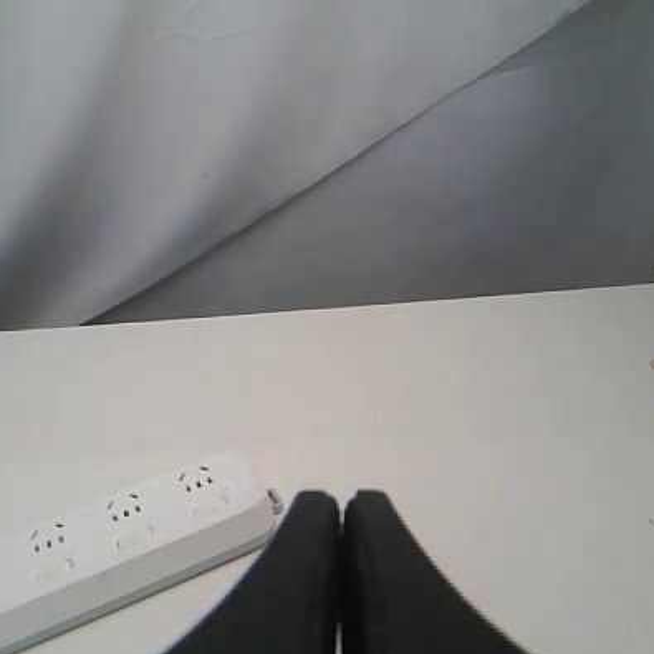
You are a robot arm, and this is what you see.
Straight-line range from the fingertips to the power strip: 348 mm.
